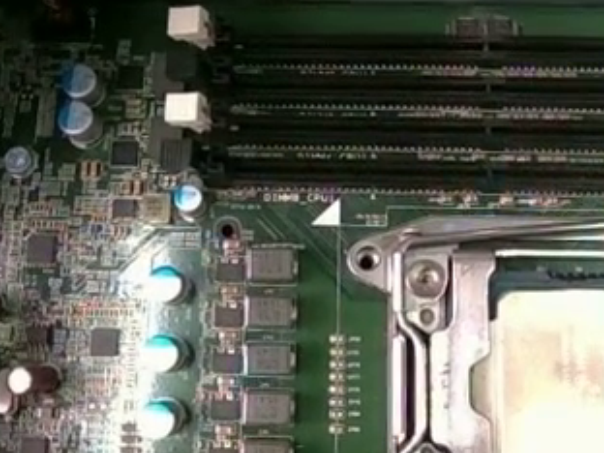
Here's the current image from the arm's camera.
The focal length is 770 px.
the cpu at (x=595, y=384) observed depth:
6.3 inches.
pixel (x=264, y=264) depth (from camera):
6.7 inches.
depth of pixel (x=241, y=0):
7.4 inches.
